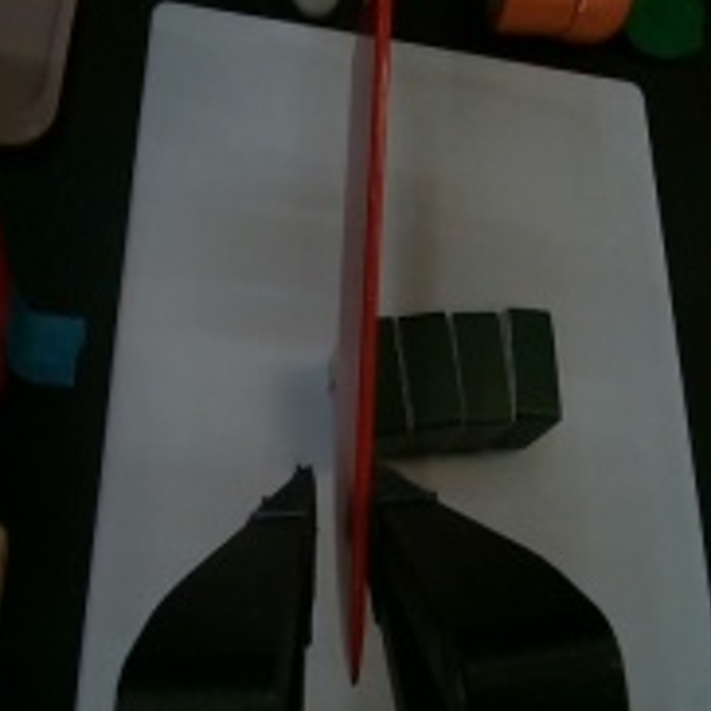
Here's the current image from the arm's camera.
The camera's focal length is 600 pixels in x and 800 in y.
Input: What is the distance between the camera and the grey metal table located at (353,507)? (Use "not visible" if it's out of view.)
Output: not visible
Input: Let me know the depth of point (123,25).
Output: 309 millimetres
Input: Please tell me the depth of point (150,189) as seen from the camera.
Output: 277 millimetres
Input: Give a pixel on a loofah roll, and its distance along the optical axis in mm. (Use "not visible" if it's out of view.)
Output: not visible
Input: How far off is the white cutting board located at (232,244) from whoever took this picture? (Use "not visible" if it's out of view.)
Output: 272 millimetres
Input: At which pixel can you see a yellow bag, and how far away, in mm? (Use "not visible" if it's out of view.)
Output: not visible
